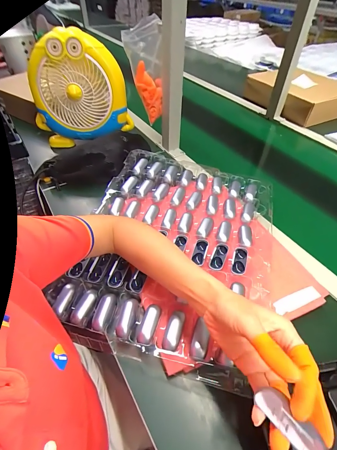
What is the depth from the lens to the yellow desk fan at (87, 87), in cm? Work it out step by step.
Opposite edges: (59, 26), (83, 140)
Actual span parallel to the image plane ≈ 30.8 cm
Span in the image = √((83 − 59)² + (140 − 26)²) = 116 px
Focal length ≈ 250 px
Depth = focal length × actual span / span in the image = 250 × 30.8 / 116 = 66.4 cm
